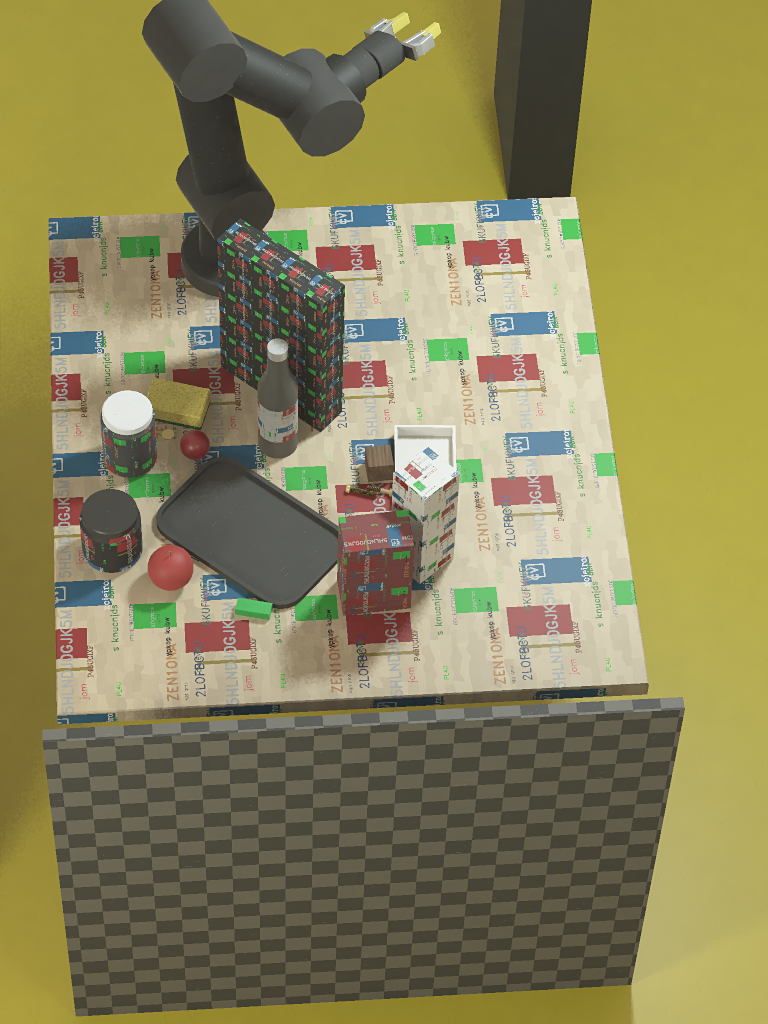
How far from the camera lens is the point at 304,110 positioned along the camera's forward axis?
453.3 centimetres

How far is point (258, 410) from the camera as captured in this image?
461.7 centimetres

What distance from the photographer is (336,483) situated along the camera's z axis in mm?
4655

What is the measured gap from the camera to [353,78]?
15.045 feet

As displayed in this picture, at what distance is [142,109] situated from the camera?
19.435ft

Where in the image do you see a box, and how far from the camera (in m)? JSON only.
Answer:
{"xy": [428, 509], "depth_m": 4.411}

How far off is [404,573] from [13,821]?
93.4cm

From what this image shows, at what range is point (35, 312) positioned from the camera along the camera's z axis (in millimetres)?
5627

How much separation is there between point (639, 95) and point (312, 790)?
2127 millimetres

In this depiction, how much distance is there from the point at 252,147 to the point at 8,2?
1.999 ft

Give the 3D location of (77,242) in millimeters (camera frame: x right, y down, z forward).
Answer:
(-484, -425, 4918)

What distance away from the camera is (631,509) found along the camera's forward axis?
5404 millimetres

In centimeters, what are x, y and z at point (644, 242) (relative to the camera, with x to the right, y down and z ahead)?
(48.1, -49.8, 576.1)

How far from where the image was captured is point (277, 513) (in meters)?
4.616

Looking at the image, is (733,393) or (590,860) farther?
(733,393)

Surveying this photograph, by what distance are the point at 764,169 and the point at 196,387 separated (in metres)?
1.599
